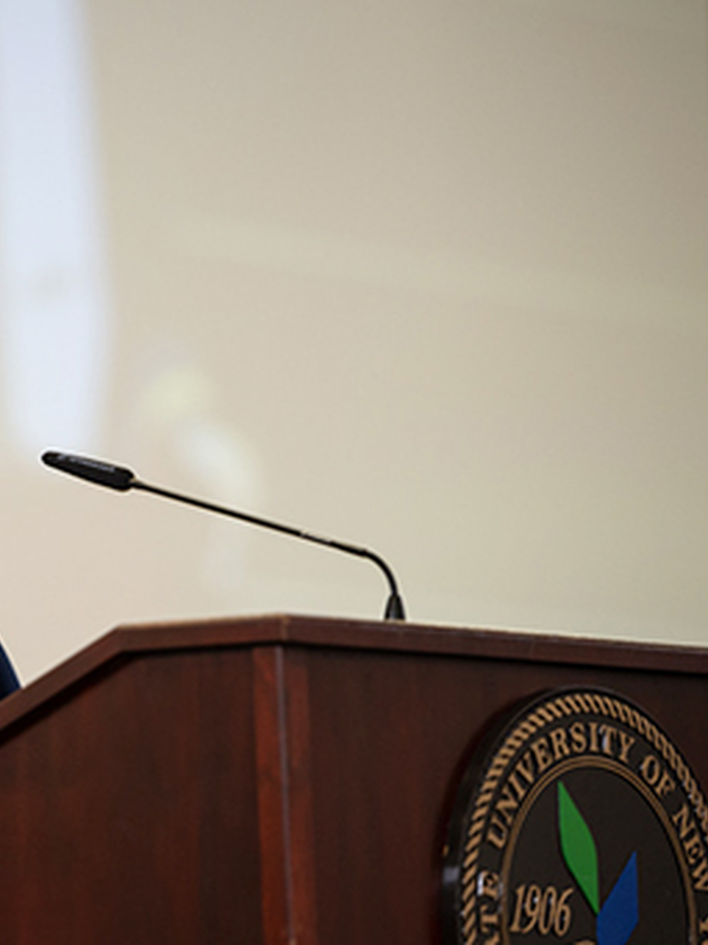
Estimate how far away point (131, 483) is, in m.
3.930
